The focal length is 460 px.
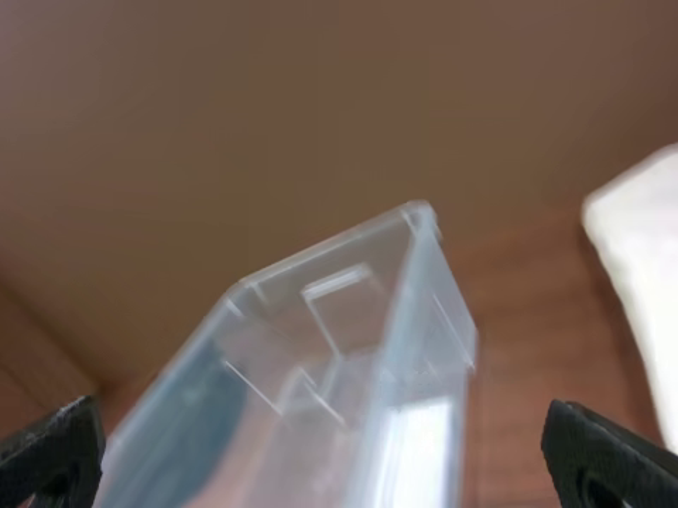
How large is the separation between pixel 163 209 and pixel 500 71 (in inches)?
20.40

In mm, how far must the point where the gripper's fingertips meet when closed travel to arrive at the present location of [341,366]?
449

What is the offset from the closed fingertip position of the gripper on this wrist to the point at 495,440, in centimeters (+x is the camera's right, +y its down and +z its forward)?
(11.6, 10.4, 24.3)

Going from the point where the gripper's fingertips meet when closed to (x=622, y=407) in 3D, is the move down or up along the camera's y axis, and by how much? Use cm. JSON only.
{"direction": "down", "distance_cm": 6.8}

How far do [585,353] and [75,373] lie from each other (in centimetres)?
102.1

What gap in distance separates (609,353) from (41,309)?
1.001m

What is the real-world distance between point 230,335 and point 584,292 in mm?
361

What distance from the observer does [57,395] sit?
0.957m

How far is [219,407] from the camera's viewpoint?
0.471 meters

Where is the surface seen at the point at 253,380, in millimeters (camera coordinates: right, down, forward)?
(-96, 143, 516)

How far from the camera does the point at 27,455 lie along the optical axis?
2.74 inches

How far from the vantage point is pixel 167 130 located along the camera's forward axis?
0.642 m

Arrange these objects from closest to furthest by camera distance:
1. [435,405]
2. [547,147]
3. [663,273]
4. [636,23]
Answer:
[663,273] → [435,405] → [636,23] → [547,147]

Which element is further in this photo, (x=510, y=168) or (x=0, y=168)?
(x=0, y=168)

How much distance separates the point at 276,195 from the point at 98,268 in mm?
400

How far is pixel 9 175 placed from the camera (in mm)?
757

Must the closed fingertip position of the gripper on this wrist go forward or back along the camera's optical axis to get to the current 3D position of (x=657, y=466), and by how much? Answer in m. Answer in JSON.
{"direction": "back", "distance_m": 0.029}

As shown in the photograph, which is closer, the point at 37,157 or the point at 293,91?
the point at 293,91

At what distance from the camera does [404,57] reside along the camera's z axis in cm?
52.2

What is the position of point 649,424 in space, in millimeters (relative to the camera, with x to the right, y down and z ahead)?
(194, 106, 286)

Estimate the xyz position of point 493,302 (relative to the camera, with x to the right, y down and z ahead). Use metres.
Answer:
(0.161, 0.051, 0.479)

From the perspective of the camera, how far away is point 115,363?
3.158ft

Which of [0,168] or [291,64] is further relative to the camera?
[0,168]

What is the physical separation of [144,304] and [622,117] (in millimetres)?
791

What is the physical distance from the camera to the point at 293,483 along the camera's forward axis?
417mm

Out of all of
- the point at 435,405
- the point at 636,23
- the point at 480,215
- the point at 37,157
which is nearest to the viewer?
the point at 435,405

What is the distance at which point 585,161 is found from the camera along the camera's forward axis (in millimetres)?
538
